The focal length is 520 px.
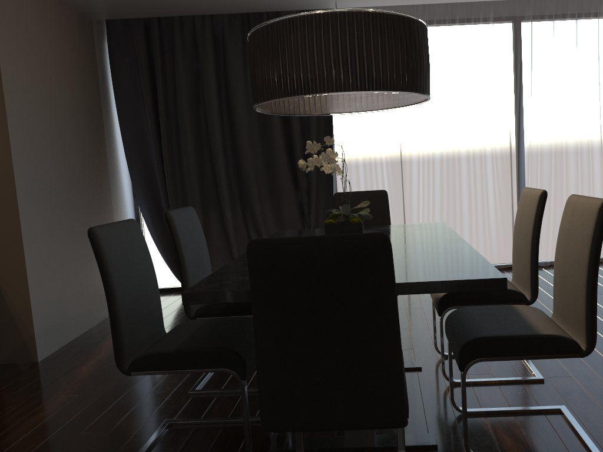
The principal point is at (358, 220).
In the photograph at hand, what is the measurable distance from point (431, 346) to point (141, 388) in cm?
168

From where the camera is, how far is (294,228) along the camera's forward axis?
4.97m

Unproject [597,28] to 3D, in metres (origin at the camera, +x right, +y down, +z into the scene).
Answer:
(2.32, -1.87, 5.02)

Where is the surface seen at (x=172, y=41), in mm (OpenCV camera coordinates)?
(-1689, -1634, 4717)

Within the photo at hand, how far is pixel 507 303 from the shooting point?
2578 mm

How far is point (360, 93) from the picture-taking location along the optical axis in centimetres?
198

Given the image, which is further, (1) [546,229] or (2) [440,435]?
(1) [546,229]

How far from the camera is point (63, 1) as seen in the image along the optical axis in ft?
12.8

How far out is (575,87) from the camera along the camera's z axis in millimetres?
5067

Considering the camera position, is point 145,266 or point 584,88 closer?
point 145,266

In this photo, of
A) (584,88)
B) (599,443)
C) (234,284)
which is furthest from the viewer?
(584,88)

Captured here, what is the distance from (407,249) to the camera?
7.39 ft

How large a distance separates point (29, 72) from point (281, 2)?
1.92m

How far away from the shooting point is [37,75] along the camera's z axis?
3.53 m

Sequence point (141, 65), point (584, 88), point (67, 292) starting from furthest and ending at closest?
point (584, 88) → point (141, 65) → point (67, 292)

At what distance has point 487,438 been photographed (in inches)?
83.3

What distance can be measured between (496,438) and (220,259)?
3315 mm

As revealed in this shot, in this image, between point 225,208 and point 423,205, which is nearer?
point 225,208

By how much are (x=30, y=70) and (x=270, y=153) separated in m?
1.99

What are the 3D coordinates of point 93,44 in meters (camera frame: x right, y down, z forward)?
(-2.25, -1.50, 4.41)

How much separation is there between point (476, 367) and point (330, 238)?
1.86 metres

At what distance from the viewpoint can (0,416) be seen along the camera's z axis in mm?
2573

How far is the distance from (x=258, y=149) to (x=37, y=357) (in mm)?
2468
